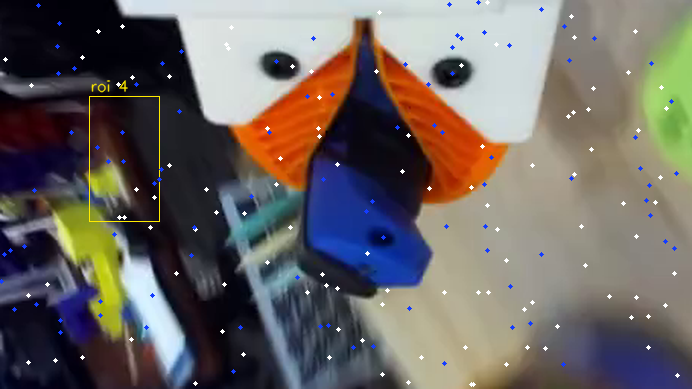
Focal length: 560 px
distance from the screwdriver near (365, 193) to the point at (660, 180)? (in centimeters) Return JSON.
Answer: {"result_cm": 20.1}
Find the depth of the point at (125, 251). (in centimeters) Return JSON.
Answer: {"result_cm": 139.9}
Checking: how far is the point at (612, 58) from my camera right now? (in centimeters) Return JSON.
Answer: {"result_cm": 28.5}
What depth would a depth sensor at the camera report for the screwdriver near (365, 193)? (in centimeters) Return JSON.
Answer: {"result_cm": 16.0}
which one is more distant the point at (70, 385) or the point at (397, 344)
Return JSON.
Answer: {"result": "point at (70, 385)"}
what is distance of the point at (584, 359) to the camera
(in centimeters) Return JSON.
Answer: {"result_cm": 28.7}
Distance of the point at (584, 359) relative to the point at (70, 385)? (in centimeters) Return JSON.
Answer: {"result_cm": 329.1}
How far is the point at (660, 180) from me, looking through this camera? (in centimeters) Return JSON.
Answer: {"result_cm": 28.3}
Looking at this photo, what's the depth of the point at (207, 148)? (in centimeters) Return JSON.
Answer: {"result_cm": 279.4}
